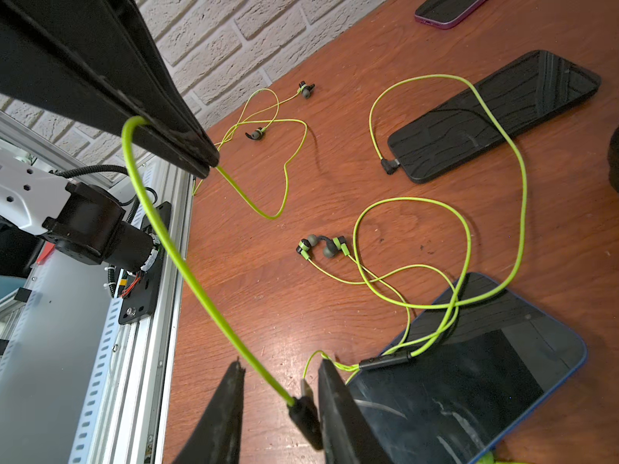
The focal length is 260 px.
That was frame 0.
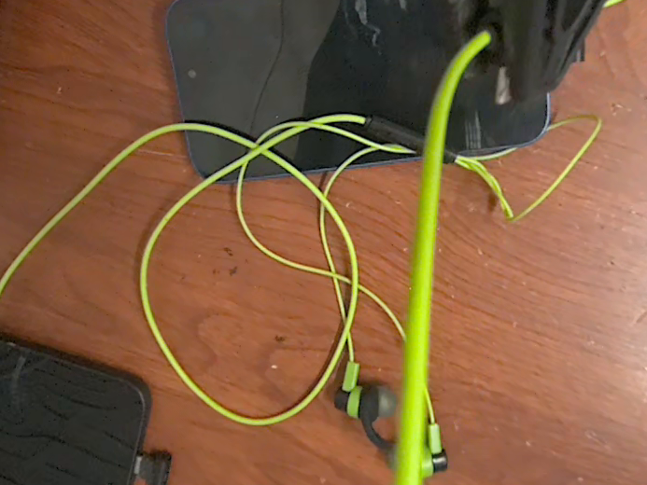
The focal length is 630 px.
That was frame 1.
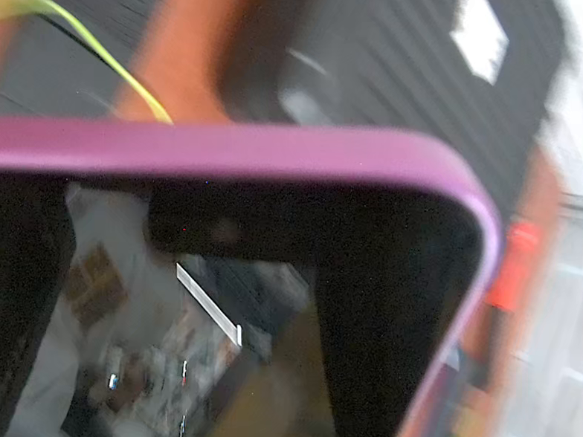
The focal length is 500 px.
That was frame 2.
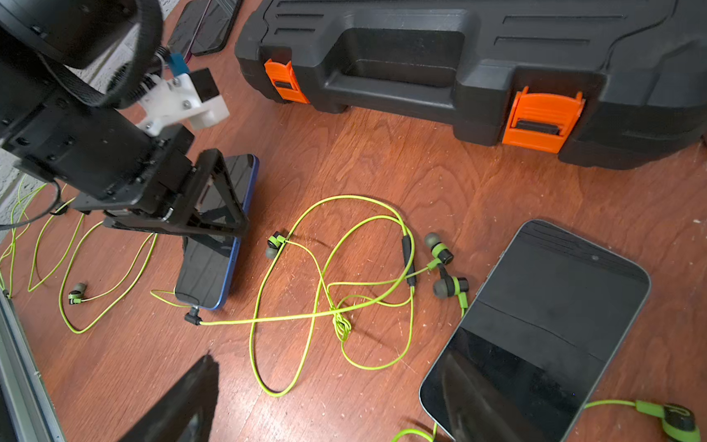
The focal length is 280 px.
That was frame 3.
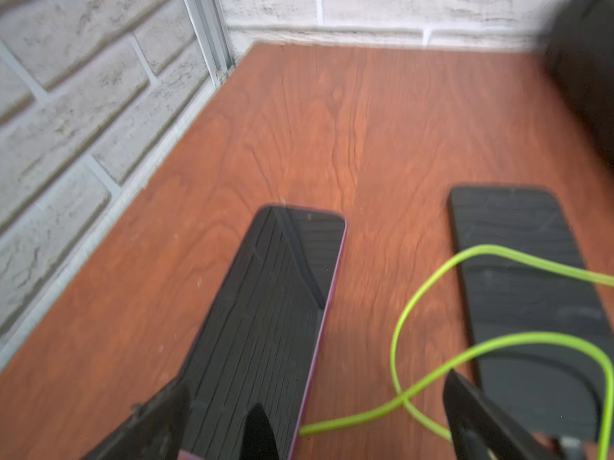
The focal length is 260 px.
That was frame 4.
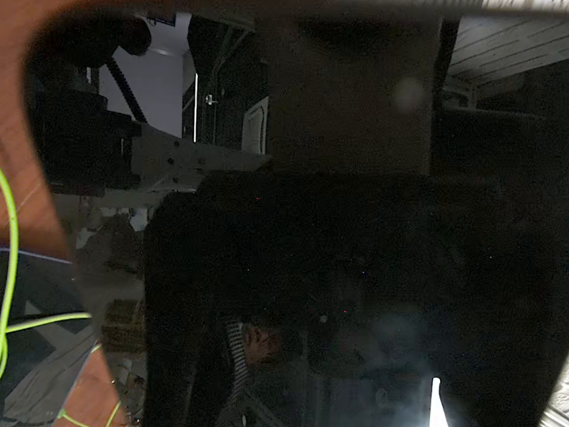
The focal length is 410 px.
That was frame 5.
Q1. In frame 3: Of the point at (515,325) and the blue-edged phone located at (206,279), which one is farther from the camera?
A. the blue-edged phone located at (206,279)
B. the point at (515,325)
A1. A

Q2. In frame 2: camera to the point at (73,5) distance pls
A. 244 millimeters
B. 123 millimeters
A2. A

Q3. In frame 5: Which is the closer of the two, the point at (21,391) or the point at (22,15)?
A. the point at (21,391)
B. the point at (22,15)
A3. B

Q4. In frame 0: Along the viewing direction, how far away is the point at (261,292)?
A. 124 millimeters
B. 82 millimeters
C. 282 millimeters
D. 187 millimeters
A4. C

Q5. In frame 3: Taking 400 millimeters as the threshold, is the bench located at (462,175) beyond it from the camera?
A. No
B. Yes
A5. A

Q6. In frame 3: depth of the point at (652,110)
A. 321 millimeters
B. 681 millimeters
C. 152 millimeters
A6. C

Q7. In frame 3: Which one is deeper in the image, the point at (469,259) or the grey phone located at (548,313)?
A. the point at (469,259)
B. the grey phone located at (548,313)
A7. A

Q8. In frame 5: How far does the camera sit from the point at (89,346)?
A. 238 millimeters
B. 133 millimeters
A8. A

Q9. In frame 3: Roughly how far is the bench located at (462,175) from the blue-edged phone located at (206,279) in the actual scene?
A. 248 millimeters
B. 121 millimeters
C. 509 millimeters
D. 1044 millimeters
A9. A

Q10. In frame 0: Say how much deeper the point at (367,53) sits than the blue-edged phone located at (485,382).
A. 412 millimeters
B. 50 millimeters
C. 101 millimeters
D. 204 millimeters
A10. D

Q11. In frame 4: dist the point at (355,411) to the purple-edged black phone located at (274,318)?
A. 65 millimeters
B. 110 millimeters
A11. A

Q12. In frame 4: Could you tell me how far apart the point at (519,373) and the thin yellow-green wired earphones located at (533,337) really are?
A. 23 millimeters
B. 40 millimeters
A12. A

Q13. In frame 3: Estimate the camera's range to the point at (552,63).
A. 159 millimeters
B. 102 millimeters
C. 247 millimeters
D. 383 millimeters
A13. A

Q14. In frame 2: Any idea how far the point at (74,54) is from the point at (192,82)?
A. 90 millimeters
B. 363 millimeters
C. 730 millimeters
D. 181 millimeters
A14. A

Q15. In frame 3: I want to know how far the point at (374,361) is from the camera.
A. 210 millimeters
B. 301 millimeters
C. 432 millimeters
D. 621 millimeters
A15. A

